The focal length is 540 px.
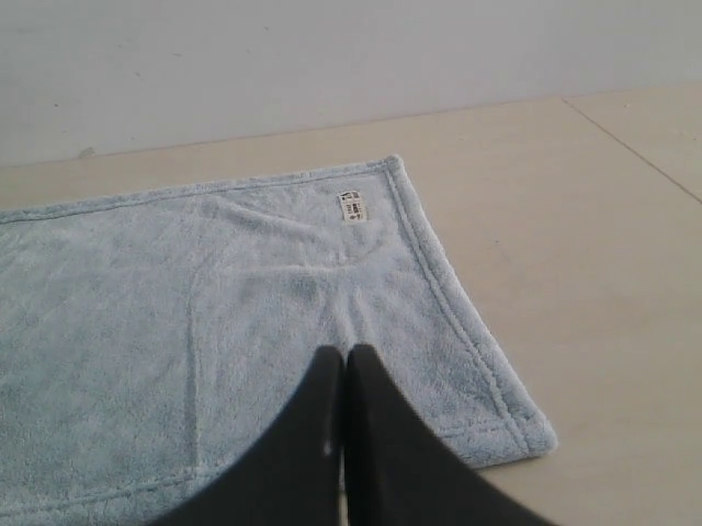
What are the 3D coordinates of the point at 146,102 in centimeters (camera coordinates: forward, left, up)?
(61.5, 22.9, 15.5)

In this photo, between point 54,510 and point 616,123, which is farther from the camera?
point 616,123

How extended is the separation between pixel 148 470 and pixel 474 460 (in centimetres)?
17.1

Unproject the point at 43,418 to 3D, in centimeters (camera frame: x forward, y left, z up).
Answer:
(32.3, 18.1, -10.6)

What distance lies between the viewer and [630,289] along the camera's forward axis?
0.378 meters

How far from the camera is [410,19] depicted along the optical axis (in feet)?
1.991

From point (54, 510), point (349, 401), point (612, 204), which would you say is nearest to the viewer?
point (349, 401)

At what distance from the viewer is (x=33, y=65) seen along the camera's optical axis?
57.1 centimetres

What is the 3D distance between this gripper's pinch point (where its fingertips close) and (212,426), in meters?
0.217

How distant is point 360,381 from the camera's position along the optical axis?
3.85 inches

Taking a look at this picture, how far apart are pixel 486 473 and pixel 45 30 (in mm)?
573

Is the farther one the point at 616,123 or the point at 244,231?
the point at 616,123

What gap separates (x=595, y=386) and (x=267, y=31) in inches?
18.72

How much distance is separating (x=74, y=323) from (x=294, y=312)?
0.159 m

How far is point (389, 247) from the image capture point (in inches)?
17.33

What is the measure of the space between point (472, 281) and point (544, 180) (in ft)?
0.562

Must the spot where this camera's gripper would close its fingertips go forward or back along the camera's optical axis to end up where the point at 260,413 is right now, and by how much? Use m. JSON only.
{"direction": "forward", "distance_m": 0.193}

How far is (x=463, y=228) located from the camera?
456 millimetres

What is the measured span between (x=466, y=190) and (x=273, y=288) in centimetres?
21.3

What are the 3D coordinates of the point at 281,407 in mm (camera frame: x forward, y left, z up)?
(317, 40, -98)

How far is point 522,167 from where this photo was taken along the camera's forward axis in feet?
1.763

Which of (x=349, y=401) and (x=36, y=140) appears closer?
(x=349, y=401)

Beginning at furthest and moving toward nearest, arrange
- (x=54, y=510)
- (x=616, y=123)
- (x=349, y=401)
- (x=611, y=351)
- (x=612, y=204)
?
(x=616, y=123)
(x=612, y=204)
(x=611, y=351)
(x=54, y=510)
(x=349, y=401)

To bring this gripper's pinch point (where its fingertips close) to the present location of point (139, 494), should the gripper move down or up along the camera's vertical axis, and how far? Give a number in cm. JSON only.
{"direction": "down", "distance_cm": 9.8}

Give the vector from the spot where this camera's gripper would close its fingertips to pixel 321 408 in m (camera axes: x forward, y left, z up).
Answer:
(-0.032, 0.004, 0.005)

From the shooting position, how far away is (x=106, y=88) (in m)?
0.598

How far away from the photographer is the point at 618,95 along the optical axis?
67.7cm
